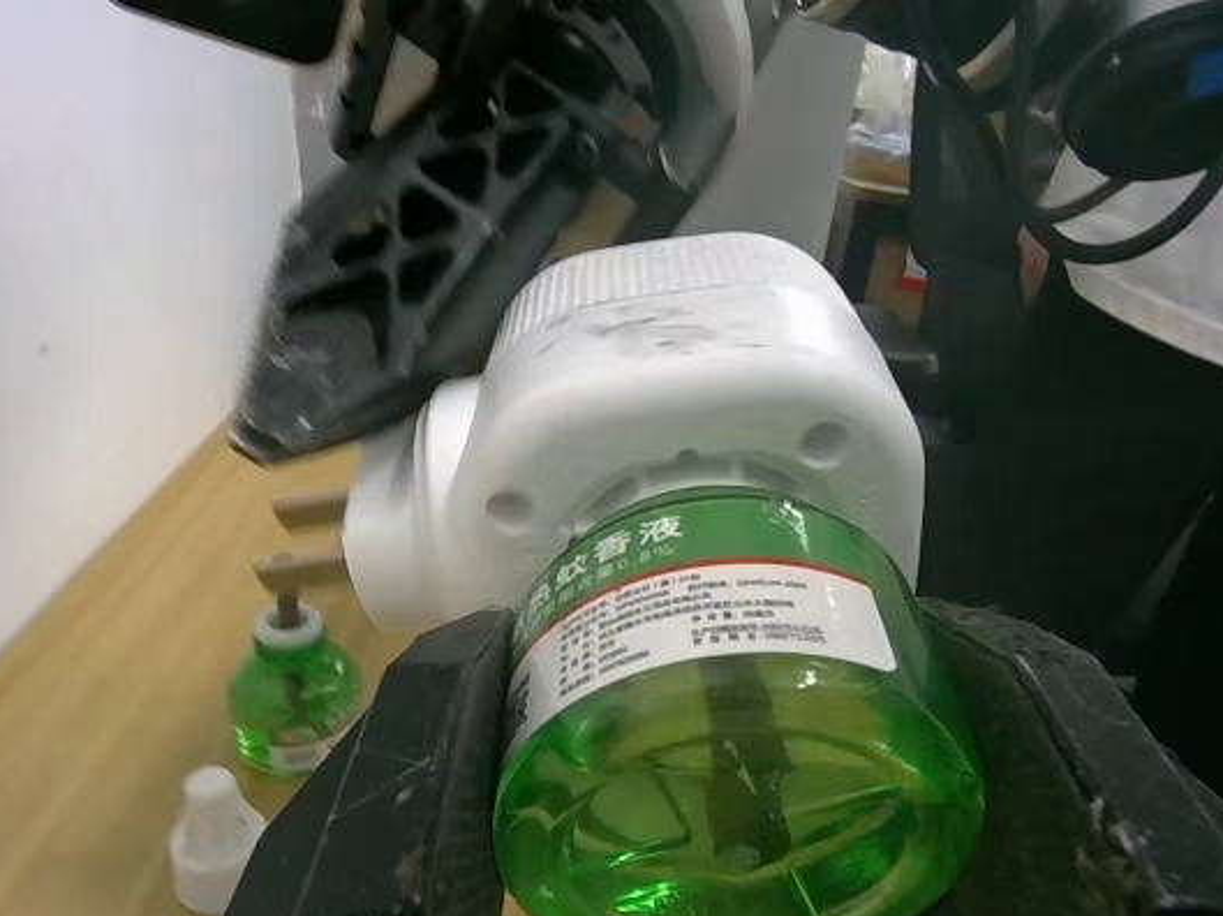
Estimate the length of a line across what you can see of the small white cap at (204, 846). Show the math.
Real size: about 3.8 cm
Edge pixels: (181, 898), (235, 780)
Size in pixels = sqrt((235 - 181)^2 + (898 - 780)^2) = 130 px
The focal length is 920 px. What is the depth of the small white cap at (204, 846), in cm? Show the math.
Depth = focal length * real size / size in pixels = 920 * 3.8 / 130 = 26.9 cm
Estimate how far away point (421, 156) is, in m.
0.125
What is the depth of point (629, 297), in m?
0.103
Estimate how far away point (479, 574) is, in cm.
10.0
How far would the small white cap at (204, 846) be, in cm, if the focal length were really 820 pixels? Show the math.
Depth = focal length * real size / size in pixels = 820 * 3.8 / 130 = 24.0 cm
